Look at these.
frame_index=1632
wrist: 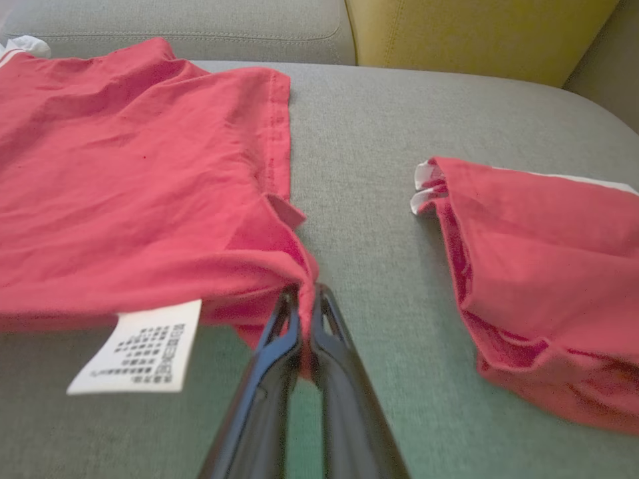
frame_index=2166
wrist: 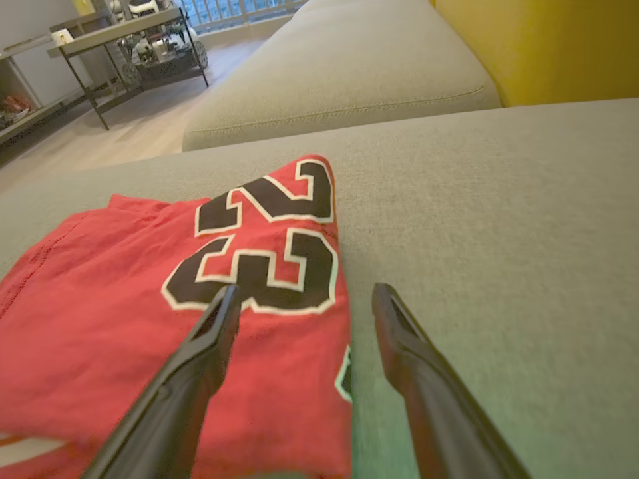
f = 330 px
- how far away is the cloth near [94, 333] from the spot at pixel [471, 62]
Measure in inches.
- About 26.0 inches.
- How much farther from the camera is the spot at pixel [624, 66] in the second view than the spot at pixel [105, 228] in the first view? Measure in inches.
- 9.9 inches.
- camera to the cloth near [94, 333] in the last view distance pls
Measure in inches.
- About 5.7 inches.
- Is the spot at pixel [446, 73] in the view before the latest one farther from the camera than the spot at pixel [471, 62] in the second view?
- No.
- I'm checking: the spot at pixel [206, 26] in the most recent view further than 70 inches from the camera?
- Yes.
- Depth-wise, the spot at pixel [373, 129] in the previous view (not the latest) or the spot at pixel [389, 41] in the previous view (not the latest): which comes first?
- The spot at pixel [373, 129] in the previous view (not the latest).
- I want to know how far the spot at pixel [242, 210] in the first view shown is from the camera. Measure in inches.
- About 7.0 inches.
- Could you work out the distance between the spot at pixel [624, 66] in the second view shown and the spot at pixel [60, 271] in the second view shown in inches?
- About 25.0 inches.
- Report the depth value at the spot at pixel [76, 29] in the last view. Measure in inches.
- About 93.7 inches.
